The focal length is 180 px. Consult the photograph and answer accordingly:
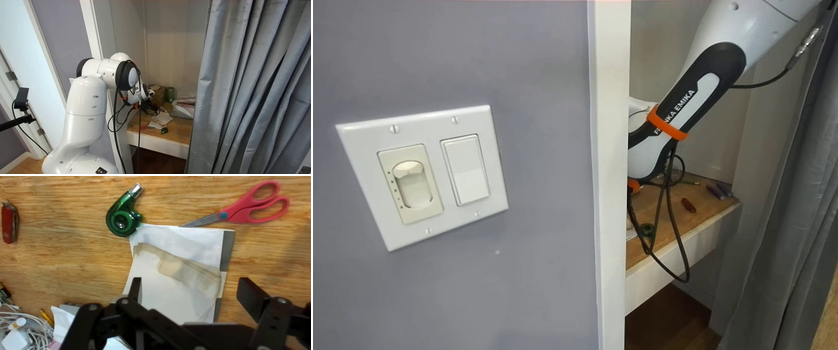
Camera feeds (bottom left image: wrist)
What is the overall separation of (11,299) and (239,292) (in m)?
0.598

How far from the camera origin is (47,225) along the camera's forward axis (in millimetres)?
334

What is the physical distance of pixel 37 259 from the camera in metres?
0.388

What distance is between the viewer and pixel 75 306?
1.381 ft

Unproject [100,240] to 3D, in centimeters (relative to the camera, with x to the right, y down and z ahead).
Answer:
(-9.9, -4.3, 31.8)

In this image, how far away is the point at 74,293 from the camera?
415 mm

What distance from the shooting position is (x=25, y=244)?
376 millimetres

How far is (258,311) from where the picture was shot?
0.420 ft

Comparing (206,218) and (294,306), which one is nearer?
(294,306)

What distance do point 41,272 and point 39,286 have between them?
0.051m

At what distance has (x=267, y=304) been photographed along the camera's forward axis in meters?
0.118

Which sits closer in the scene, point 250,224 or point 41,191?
point 250,224

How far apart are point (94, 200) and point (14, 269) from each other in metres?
0.309

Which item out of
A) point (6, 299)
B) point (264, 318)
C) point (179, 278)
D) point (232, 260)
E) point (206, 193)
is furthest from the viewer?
point (6, 299)

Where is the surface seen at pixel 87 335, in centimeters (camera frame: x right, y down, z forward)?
(-3.3, 3.4, 8.6)

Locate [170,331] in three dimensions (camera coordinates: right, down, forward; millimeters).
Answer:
(6, 31, 82)

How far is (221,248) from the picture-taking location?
0.862 ft

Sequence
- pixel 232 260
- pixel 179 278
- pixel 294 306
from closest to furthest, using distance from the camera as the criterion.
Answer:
pixel 294 306, pixel 232 260, pixel 179 278

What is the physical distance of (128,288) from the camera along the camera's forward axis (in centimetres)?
35.5

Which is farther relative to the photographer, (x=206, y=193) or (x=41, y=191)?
(x=41, y=191)

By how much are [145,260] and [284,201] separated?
206mm

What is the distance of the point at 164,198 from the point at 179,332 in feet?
0.699

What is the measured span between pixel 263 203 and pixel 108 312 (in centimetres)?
22.2
